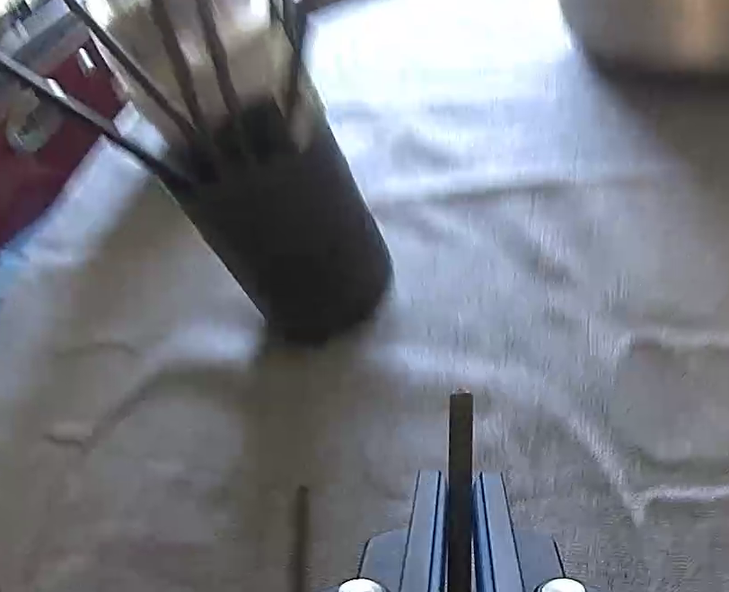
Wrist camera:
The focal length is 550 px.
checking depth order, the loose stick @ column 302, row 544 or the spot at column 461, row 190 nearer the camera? the loose stick @ column 302, row 544
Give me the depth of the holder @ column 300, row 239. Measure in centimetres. 22.9cm
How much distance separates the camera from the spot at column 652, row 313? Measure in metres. 0.214m
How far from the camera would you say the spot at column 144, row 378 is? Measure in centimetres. 31.1cm
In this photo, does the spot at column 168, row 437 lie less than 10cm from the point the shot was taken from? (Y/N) N
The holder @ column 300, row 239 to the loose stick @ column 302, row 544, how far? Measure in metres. 0.125m
